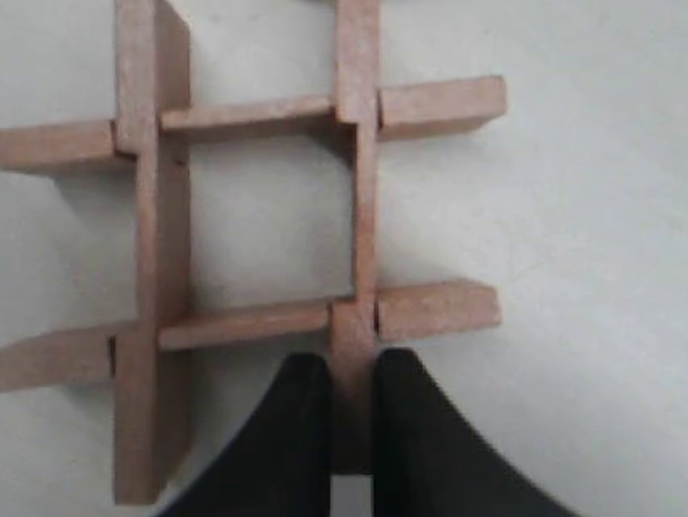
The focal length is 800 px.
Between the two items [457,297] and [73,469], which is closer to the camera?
[457,297]

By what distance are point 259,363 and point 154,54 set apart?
0.187ft

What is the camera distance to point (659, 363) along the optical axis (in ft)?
0.471

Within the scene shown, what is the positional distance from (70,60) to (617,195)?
3.93 inches

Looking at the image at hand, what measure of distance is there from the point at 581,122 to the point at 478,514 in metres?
0.088

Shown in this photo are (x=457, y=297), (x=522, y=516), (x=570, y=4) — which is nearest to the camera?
(x=522, y=516)

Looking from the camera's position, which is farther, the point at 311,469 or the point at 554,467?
the point at 554,467

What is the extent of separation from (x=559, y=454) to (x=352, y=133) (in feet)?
0.220

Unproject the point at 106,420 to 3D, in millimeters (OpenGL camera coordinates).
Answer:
(-42, -29, -142)

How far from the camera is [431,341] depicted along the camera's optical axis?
143 mm

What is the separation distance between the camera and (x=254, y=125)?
125mm

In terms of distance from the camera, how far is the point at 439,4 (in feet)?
0.462

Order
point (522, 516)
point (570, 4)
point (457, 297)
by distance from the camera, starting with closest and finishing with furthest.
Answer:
point (522, 516), point (457, 297), point (570, 4)

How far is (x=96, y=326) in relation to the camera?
5.26 inches

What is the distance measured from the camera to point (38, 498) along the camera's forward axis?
0.142 meters

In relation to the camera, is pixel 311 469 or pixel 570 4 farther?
pixel 570 4

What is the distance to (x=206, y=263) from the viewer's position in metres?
0.141

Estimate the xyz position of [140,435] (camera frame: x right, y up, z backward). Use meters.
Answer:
(-0.029, -0.025, -0.115)

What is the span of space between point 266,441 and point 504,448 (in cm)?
6.6

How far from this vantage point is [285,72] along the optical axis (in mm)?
141

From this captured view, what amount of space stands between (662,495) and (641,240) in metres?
0.045

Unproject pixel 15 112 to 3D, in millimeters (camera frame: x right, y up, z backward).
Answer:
(-58, 26, -140)

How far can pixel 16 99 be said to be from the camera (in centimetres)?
14.0
